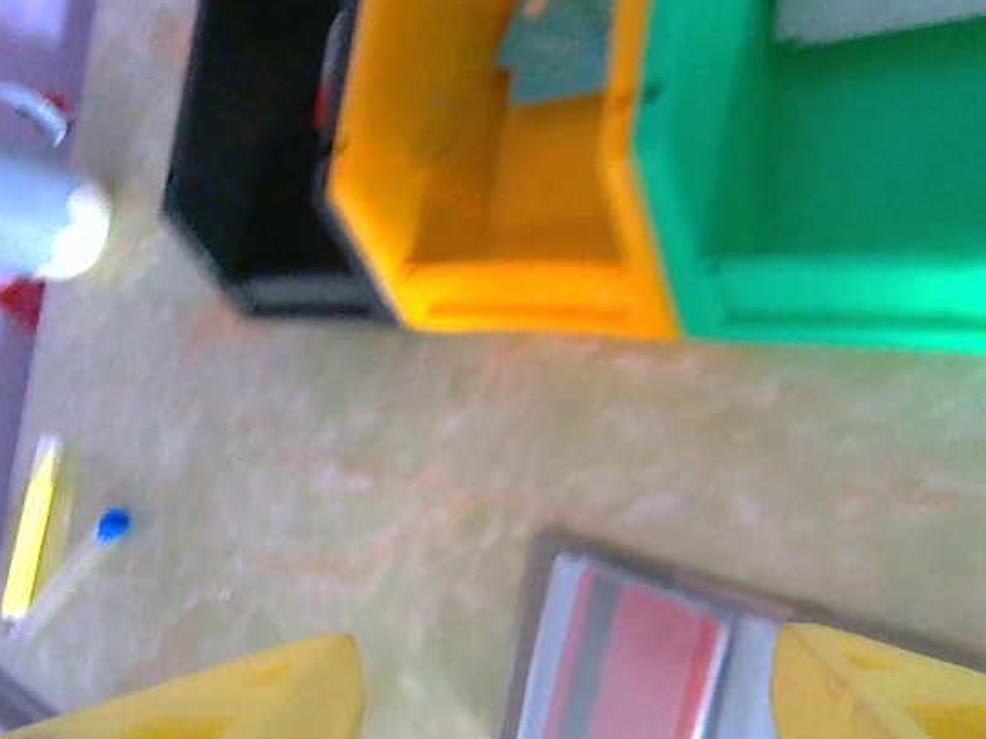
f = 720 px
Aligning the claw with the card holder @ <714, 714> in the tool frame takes 4.9 cm to the right and 11.8 cm down.
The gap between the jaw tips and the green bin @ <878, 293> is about 13.9 cm.
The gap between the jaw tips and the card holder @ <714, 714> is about 15.8 cm.
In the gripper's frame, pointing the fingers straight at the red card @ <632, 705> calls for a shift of 2.5 cm to the right and 12.8 cm down.
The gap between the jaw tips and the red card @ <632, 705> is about 16.7 cm.
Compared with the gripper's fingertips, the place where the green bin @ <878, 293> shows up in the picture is higher.
